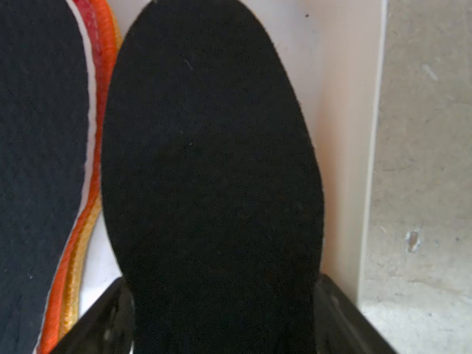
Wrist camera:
(1) The black insole at 212,194 — depth?
A) 9.2 cm
B) 6.5 cm
Solution: A) 9.2 cm
(2) In the gripper's own coordinates, how far up or down is the black insole at 212,194 from its approach axis?
A) 3.1 cm up
B) 3.1 cm down
Solution: A) 3.1 cm up
(3) L/R offset to the black insole at 212,194 from the tips?
Solution: 0.3 cm to the left
